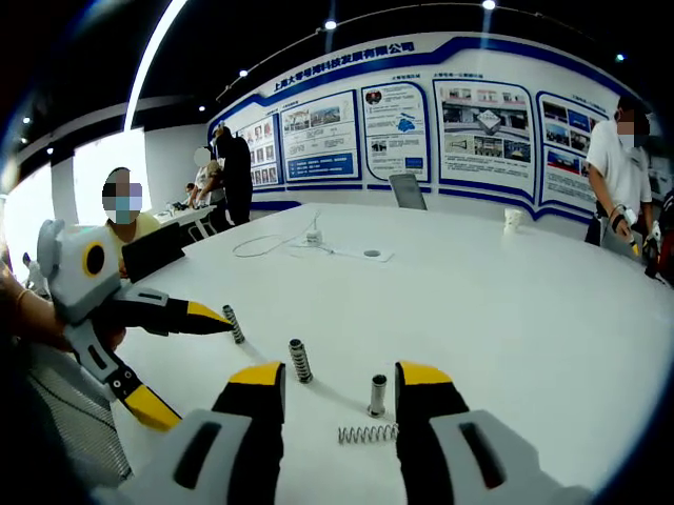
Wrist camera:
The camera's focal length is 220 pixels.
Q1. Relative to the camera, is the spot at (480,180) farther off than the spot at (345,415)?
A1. yes

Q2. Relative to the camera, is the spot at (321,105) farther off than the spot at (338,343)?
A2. yes

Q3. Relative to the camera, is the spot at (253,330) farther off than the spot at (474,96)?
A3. no

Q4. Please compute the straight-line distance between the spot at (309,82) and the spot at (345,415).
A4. approximately 3.1 m

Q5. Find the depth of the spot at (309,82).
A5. approximately 2.1 m

